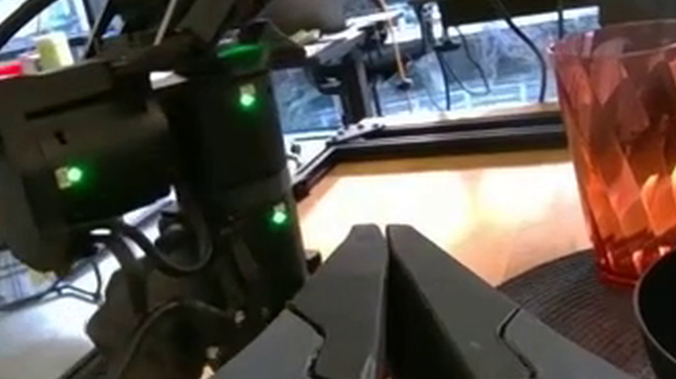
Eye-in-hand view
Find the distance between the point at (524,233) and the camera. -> Close to 54.6 centimetres.
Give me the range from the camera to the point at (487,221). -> Around 58.1 centimetres.
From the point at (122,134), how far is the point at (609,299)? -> roughly 32.3 centimetres
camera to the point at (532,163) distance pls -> Roughly 68.0 centimetres.
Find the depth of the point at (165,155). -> Estimated at 27.2 centimetres.
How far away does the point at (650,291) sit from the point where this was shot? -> Close to 35.1 centimetres.
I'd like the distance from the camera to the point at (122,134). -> It's 26.6 centimetres away.
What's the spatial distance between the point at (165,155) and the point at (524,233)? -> Around 35.5 centimetres, point to point.
